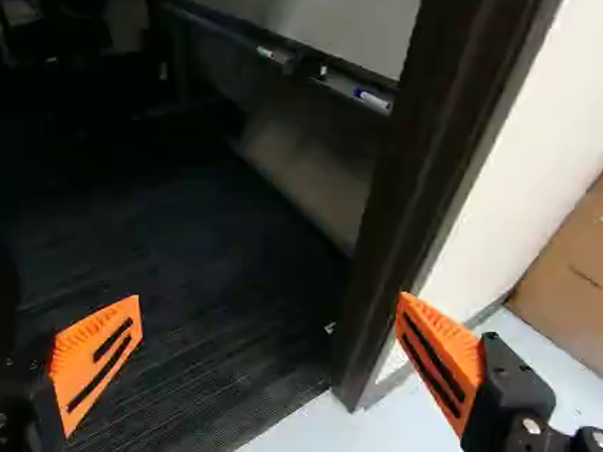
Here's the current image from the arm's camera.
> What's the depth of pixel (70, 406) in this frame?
Estimated at 0.116m.
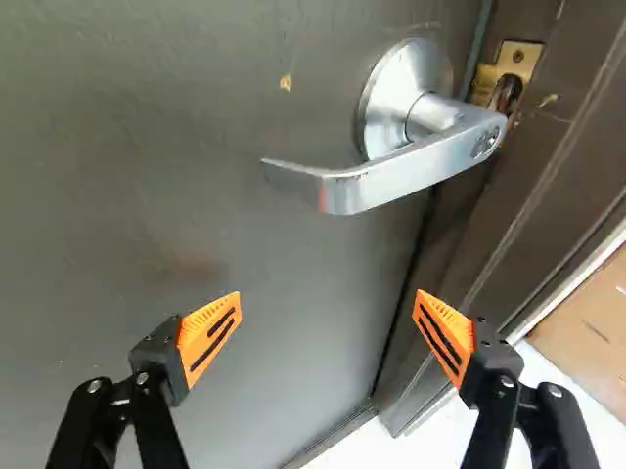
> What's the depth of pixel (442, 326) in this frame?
Estimated at 0.140m.
